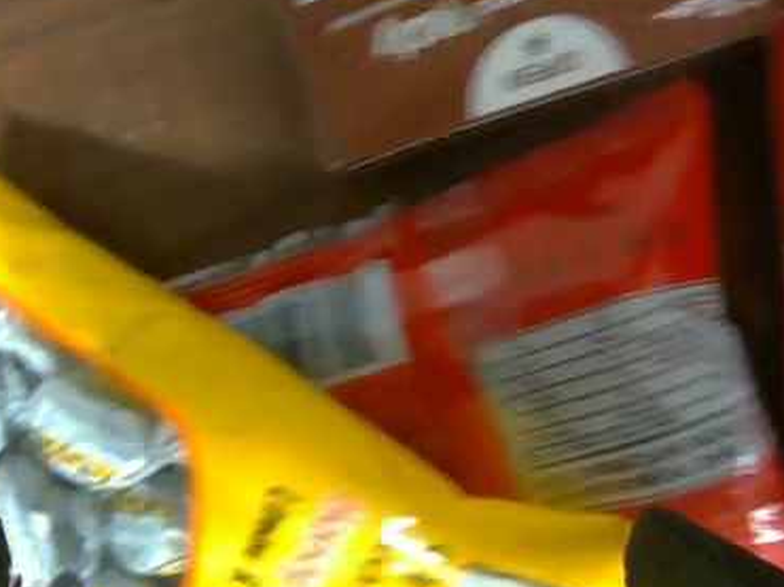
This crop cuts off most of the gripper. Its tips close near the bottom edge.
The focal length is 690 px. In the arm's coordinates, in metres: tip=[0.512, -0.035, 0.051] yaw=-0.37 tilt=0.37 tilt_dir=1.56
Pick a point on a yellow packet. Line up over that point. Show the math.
Yellow packet: at (270, 549)
Where the gripper would land: (312, 544)
Gap right in the image: about -0.007 m
Gap up in the image: about -0.002 m
Image right, in the arm's axes = (cos(yaw), sin(yaw)) = (cos(-0.37), sin(-0.37)) = (0.932, -0.362)
Image up, in the arm's axes = (-sin(yaw), cos(yaw)) = (0.362, 0.932)
Move = gap right * image right + gap up * image up = -0.007 * (0.932, -0.362) + (-0.002) * (0.362, 0.932) = (-0.007, 0.001) m
Target = tip + move = (0.512, -0.035) + (-0.007, 0.001) = (0.505, -0.034) m
Distance to move = sqrt((-0.007)^2 + 0.001^2) = 0.007 m
Lined up already (within 0.02 m)? 0.007 < 0.02, so yes
